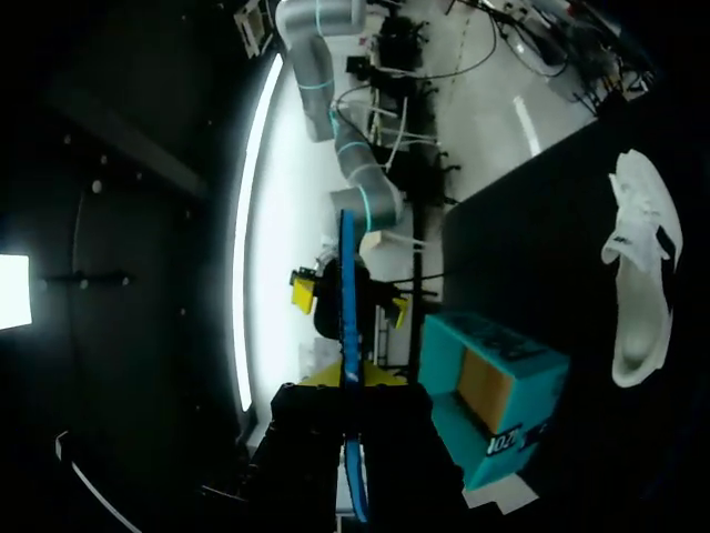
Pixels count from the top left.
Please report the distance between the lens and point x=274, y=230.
308 cm
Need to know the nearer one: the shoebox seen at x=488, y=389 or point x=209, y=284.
the shoebox seen at x=488, y=389
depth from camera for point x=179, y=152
202 cm
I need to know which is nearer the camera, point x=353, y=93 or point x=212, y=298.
point x=212, y=298
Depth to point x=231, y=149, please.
267 cm
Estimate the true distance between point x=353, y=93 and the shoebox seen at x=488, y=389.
434 cm
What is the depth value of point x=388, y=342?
313 cm
